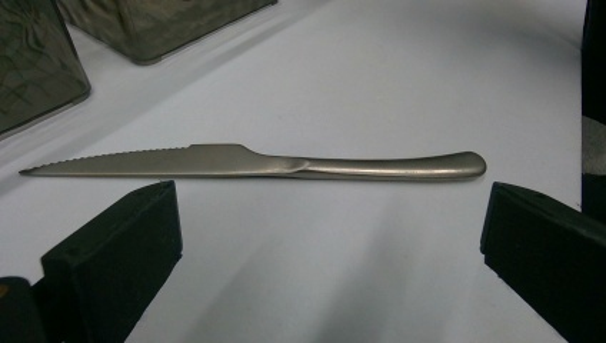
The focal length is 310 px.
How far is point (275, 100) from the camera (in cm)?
19.4
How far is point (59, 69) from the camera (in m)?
0.151
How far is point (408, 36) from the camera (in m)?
0.276
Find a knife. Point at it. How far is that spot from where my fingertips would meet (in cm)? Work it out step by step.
Where the fingertips would meet: at (329, 192), depth ~ 11.4 cm
Knife: at (272, 165), depth ~ 15.7 cm
Forward = object depth - fingertip depth = 15.7 - 11.4 = 4.3 cm
Right of the fingertips ~ -2.5 cm
Down from the fingertips ~ -1.1 cm
Straight-line distance = sqrt(forward**2 + right**2 + down**2) = sqrt(4.3**2 + (-2.5)**2 + (-1.1)**2) = 5.1 cm
